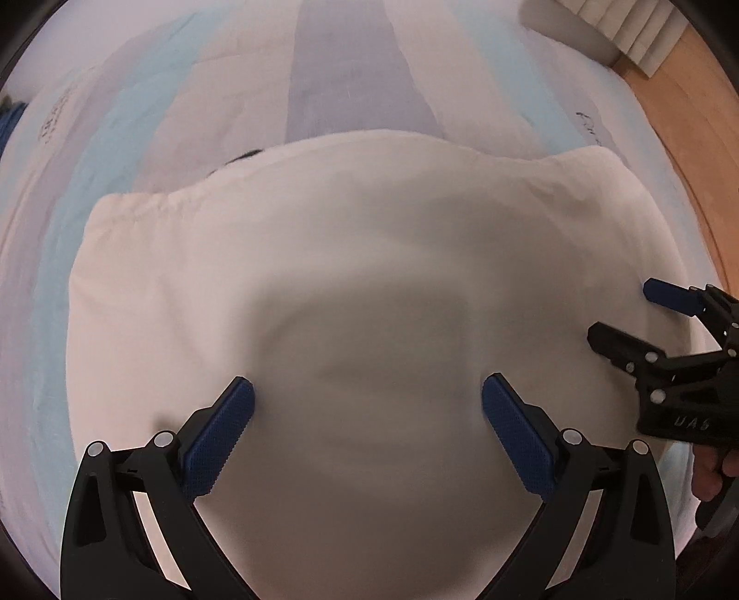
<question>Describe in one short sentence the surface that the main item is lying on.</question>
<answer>It is lying on soft bedding with pastel stripes.</answer>
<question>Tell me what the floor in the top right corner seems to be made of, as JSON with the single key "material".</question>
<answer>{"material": "wood"}</answer>
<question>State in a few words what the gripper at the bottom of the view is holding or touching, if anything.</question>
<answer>Possibly touching the white fabric, not gripping it</answer>
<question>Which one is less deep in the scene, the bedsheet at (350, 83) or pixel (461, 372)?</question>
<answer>pixel (461, 372)</answer>
